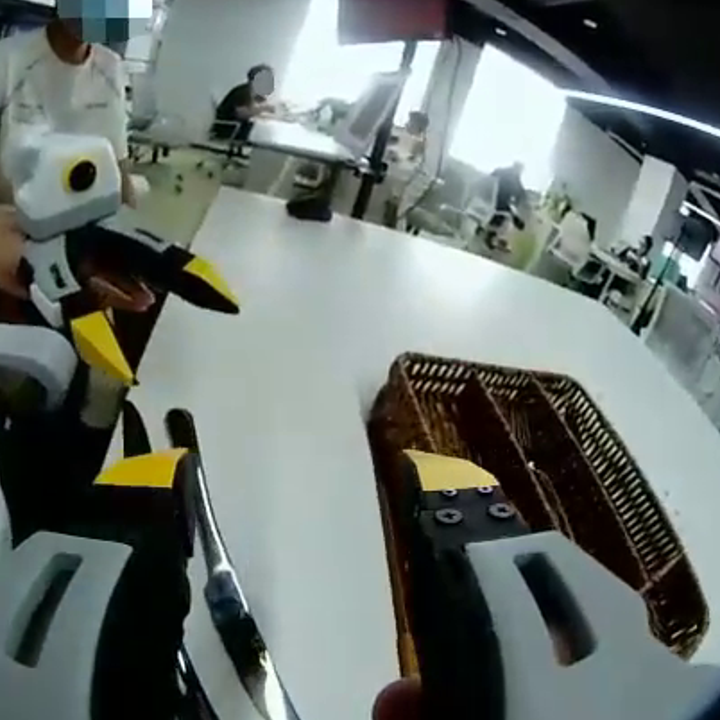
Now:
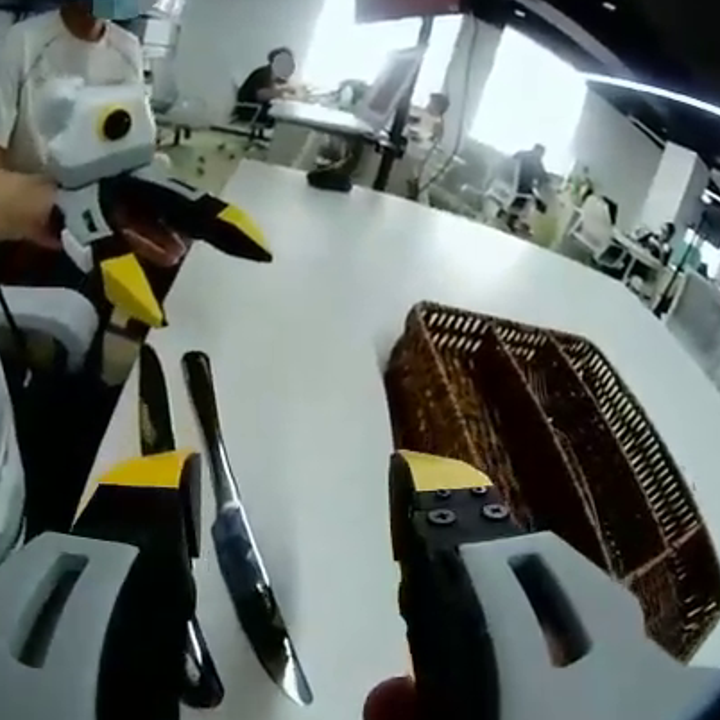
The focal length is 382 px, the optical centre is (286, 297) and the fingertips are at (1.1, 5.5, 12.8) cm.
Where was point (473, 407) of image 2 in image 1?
[456, 453]
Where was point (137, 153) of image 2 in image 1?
[102, 203]
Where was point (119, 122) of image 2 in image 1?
[84, 173]
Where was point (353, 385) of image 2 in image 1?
[335, 433]
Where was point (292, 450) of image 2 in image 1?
[278, 507]
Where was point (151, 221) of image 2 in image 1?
[119, 270]
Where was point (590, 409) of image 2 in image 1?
[571, 449]
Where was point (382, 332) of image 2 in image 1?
[365, 377]
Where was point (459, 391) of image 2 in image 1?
[442, 438]
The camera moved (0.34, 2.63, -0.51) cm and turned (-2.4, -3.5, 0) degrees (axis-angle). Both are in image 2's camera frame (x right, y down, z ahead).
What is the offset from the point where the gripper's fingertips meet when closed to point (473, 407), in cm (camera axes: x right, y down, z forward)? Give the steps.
Match in image 1: (456, 453)
Lens distortion: too large to triangulate
Depth by eye ≈ 26.5 cm
Right of the camera ≈ 14.7 cm
Down from the camera ≈ 8.7 cm
From the fingertips = (right, down, depth) - fingertips = (14.7, 8.7, 26.5) - (1.1, 5.5, 12.8) = (13.6, 3.2, 13.7) cm
Between the fingers? no
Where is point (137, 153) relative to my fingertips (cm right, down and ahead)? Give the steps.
Match in image 1: (102, 203)
Lens distortion: too large to triangulate
Depth by eye ≈ 25.2 cm
Right of the camera ≈ -11.0 cm
Down from the camera ≈ -10.6 cm
From the fingertips = (right, down, depth) - fingertips = (-11.0, -10.6, 25.2) - (1.1, 5.5, 12.8) = (-12.1, -16.1, 12.4) cm
Between the fingers? no
